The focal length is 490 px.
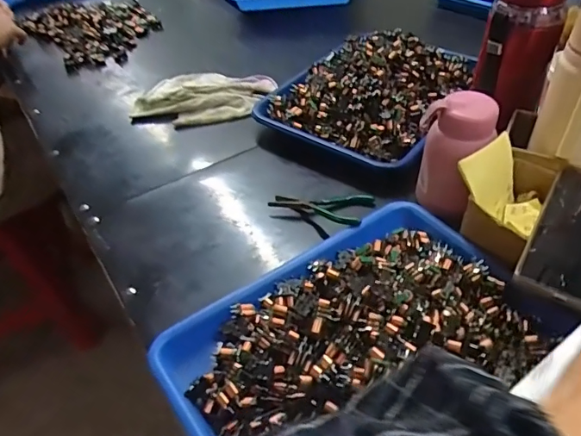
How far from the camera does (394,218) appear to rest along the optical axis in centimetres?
54.4

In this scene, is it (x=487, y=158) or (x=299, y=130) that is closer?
(x=487, y=158)

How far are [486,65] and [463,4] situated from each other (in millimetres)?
556

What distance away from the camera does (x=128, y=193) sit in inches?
24.40

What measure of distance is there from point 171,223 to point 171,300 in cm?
10.9

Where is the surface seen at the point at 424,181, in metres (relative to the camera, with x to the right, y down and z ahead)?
(0.158, -0.043, 0.574)

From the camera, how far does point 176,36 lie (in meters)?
1.00

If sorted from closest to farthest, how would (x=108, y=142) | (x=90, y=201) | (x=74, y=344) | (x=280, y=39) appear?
1. (x=90, y=201)
2. (x=108, y=142)
3. (x=280, y=39)
4. (x=74, y=344)

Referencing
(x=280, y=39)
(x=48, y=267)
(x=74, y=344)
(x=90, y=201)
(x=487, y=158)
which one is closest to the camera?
(x=487, y=158)

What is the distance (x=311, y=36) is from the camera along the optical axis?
105.2 centimetres

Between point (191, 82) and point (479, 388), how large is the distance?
0.72 m

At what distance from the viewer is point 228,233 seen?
22.94 inches

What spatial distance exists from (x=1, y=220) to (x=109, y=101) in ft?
1.32

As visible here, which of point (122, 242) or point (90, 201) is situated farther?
point (90, 201)

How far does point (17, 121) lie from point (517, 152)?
862mm

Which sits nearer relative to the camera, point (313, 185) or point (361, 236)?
point (361, 236)

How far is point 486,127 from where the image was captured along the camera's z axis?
1.684ft

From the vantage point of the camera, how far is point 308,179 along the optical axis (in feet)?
2.12

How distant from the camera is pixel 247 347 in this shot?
0.42 m

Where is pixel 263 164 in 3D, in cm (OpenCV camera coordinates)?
(-3.7, -7.4, 66.8)

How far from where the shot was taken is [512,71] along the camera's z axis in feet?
1.83

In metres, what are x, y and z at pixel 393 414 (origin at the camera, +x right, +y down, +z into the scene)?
(0.054, 0.102, 0.254)

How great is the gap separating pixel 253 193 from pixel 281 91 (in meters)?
0.20
